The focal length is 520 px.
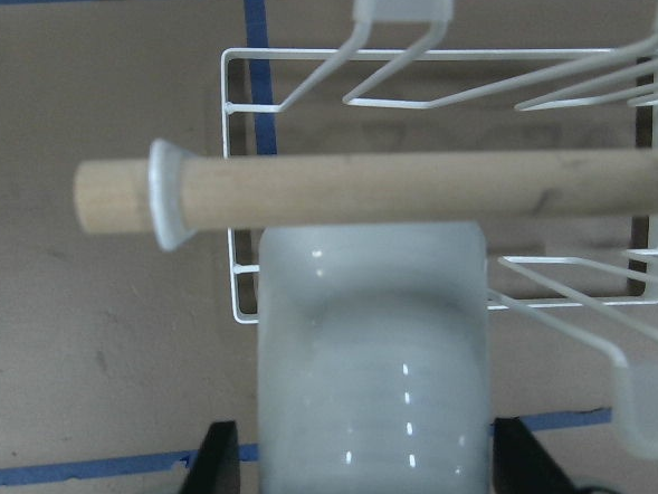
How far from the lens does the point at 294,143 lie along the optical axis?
261mm

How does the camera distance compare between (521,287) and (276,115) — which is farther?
(521,287)

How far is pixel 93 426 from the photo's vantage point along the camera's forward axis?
26.8cm

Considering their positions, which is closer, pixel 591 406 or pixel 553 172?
pixel 553 172

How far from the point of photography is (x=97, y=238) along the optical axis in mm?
258

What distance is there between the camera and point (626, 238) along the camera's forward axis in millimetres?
283

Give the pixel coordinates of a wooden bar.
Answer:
(413, 190)

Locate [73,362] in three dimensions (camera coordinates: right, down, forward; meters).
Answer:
(-0.131, 0.059, 0.263)

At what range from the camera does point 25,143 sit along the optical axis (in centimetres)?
25.0

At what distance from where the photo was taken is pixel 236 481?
0.480ft

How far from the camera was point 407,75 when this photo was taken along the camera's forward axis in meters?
0.263

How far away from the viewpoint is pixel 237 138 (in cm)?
25.8

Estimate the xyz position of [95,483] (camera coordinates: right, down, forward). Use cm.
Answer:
(-12.3, 12.5, 27.1)

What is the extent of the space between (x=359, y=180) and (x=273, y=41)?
18.8cm

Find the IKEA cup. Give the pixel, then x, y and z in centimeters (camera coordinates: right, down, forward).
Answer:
(373, 387), at (1.0, 3.3, 12.1)

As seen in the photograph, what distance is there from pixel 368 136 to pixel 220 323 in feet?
0.400

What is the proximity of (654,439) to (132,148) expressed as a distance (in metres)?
0.238

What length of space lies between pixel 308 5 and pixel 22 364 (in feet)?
0.755

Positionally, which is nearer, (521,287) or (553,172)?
(553,172)
